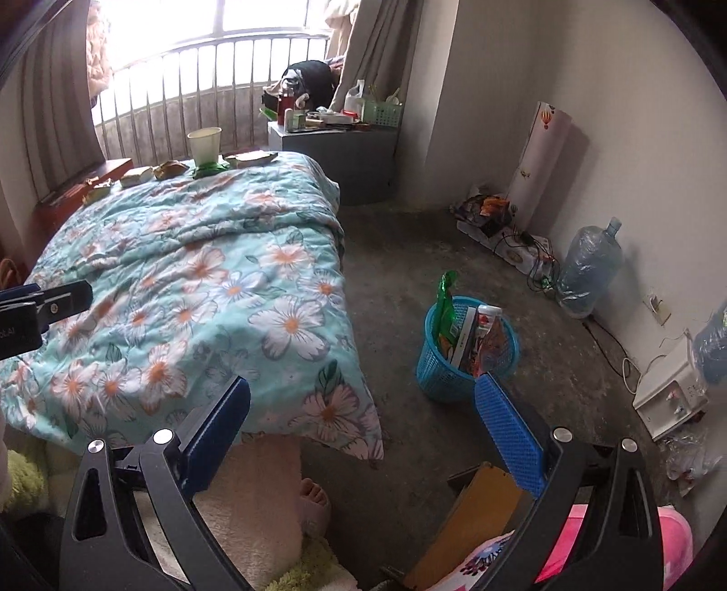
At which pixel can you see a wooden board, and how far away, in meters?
(472, 518), 0.394 meters

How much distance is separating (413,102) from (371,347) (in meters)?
1.23

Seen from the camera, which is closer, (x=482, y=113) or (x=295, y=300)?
(x=295, y=300)

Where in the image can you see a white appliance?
(670, 400)

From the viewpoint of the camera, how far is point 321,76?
1.27 meters

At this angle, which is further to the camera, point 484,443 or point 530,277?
point 530,277

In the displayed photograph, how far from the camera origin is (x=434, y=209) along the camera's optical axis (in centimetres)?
149.8

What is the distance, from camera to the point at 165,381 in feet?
0.65

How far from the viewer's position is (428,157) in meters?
1.24

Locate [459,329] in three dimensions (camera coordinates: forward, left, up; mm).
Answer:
(700, -259, -77)

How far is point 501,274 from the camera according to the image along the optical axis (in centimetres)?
116.5

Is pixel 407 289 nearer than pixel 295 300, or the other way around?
pixel 295 300

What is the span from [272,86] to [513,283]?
189.1 centimetres

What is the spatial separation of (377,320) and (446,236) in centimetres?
66.8

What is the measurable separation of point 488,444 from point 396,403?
296 mm

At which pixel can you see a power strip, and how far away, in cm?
(528, 239), 121.5 cm

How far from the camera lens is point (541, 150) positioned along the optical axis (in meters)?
0.99

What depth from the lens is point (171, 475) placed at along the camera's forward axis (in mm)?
48

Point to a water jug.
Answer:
[588,268]

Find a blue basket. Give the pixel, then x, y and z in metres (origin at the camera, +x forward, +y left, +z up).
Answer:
(463, 358), at (0.644, -0.253, -0.143)

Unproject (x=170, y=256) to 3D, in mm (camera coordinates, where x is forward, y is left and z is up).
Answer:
(307, 253, 59)

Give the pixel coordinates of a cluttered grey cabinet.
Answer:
[336, 154]

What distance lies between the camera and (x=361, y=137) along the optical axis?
1141 mm
